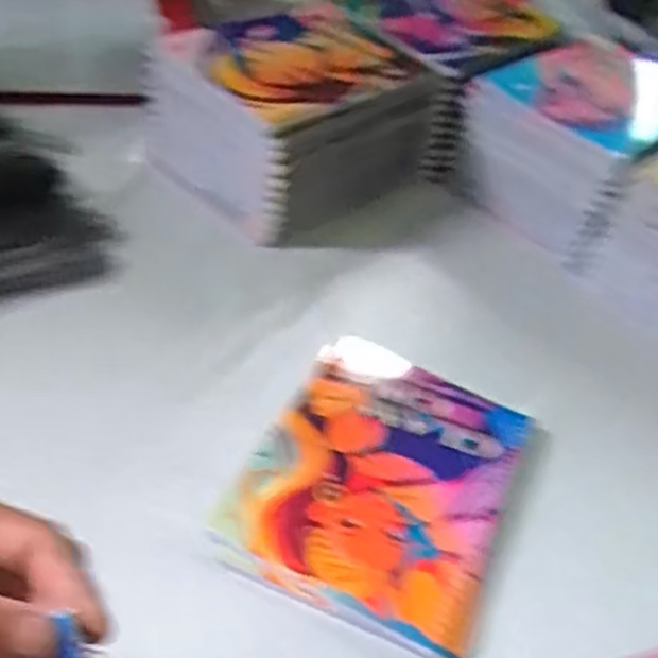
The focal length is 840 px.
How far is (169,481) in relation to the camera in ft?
1.656

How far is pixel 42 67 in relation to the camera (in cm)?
80.9

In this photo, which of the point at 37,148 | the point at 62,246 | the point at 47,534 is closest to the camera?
the point at 47,534

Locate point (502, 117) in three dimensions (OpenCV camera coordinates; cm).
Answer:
(15.1, -18.4, 73.6)

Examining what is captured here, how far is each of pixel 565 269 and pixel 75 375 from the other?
428 millimetres

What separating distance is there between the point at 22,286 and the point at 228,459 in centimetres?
22.3

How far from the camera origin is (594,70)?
820 mm

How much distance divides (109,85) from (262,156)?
0.816 feet

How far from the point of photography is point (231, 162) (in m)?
0.654

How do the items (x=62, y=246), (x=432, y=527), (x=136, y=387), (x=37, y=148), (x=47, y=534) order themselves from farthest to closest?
(x=37, y=148) > (x=62, y=246) > (x=136, y=387) > (x=432, y=527) > (x=47, y=534)

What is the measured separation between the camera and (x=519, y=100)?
720 millimetres

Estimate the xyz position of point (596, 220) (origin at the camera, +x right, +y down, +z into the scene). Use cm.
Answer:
(22.5, -9.1, 71.1)

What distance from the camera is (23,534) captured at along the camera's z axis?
0.956 ft

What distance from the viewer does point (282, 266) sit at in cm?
68.0

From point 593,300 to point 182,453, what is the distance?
15.49 inches

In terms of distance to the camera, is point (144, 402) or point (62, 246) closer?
point (144, 402)

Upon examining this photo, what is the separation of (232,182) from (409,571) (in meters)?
0.339

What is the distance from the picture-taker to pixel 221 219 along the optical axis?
0.683 metres

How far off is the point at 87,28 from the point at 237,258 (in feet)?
0.878

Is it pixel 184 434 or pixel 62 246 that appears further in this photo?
pixel 62 246

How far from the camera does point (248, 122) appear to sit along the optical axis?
0.618m

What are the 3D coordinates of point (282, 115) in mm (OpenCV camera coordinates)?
(-35, -160, 630)

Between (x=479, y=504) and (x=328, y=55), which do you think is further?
(x=328, y=55)
